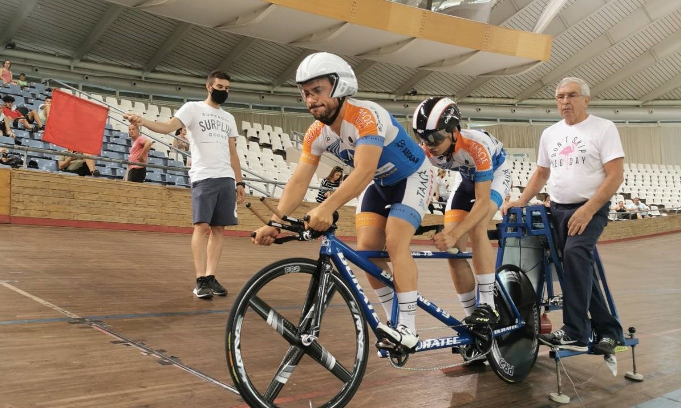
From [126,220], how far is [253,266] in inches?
110

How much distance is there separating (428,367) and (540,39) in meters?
16.6

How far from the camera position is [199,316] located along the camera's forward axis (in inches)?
142

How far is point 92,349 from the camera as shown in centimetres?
271

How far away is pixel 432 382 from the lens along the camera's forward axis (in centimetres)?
278

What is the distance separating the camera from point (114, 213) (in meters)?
7.75

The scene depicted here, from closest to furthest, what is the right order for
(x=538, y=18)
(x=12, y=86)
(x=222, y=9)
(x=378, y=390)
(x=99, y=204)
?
(x=378, y=390)
(x=99, y=204)
(x=12, y=86)
(x=222, y=9)
(x=538, y=18)

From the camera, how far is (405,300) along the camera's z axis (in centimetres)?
245

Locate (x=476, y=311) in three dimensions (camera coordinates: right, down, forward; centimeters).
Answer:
(68, 54, 282)

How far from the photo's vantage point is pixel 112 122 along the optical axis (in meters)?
11.4

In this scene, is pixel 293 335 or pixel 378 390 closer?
pixel 293 335

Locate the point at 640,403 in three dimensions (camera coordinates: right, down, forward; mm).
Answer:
(1428, 953, 2695)

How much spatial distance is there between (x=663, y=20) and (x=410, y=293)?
76.7 feet

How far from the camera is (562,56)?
2212cm

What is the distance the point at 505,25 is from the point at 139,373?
20.4 metres

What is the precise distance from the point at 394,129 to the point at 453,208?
89cm

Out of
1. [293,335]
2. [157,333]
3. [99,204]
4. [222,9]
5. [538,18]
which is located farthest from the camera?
[538,18]

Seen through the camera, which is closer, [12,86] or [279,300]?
[279,300]

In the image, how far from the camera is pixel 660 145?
83.5 feet

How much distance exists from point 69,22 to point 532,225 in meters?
15.3

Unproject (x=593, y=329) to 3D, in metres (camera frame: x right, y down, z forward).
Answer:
(1.41, 0.70, 3.16)

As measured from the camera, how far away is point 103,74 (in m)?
16.2

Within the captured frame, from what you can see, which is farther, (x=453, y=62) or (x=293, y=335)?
(x=453, y=62)
